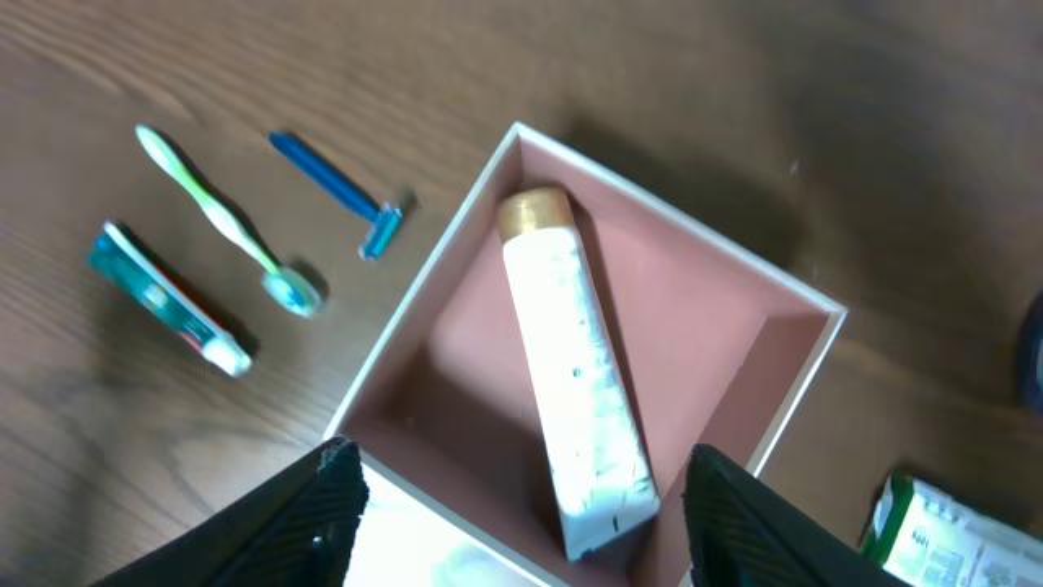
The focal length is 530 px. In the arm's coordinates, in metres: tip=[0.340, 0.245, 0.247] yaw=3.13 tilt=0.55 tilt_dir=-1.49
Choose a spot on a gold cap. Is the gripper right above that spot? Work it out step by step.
Gold cap: at (533, 211)
Spot straight below the gripper: (538, 394)
Error right in the picture: about -0.003 m
Error up in the picture: about 0.109 m
Picture right, in the arm's axes = (cos(yaw), sin(yaw)) = (cos(3.13), sin(3.13)) = (-1.000, 0.012)
Picture up, in the arm's axes = (-sin(yaw), cos(yaw)) = (-0.012, -1.000)
Move = error right * picture right + error up * picture up = -0.003 * (-1.000, 0.012) + 0.109 * (-0.012, -1.000) = (0.002, -0.109) m
New position = tip + move = (0.340, 0.245) + (0.002, -0.109) = (0.342, 0.136) m
Distance to move = sqrt(0.002^2 + (-0.109)^2) = 0.109 m
Lined up (within 0.02 m)? 0.109 >= 0.02, so no
